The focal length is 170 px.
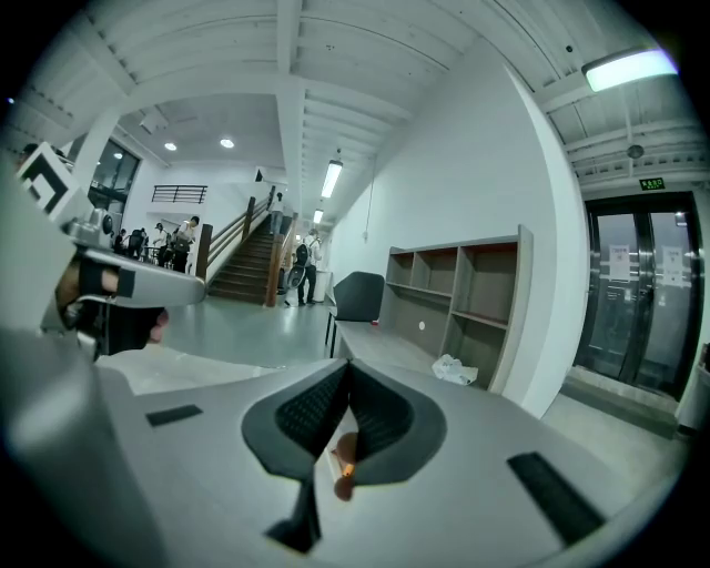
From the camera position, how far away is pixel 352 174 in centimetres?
274.0

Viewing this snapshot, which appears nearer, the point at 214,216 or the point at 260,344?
the point at 260,344

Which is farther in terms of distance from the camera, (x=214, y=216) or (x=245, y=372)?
(x=214, y=216)

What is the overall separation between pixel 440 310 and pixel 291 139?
2.527m

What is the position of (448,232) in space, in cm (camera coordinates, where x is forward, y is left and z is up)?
(83.6, -53.1, 26.9)

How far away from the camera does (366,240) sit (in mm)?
2121

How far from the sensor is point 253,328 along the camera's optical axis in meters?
1.723

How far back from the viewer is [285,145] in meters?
1.837

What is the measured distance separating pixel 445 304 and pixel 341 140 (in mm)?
2403

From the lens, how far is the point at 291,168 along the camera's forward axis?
2411 millimetres

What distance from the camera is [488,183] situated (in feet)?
1.919

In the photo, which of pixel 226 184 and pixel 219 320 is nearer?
pixel 219 320

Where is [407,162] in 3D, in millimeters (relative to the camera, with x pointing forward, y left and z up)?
(1284, -491, 1066)

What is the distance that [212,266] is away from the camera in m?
2.823

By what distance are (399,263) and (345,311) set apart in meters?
0.559

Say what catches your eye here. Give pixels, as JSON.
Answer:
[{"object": "screwdriver", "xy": [346, 472]}]

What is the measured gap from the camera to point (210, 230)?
2.395 metres

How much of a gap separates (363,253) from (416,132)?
1.484 metres
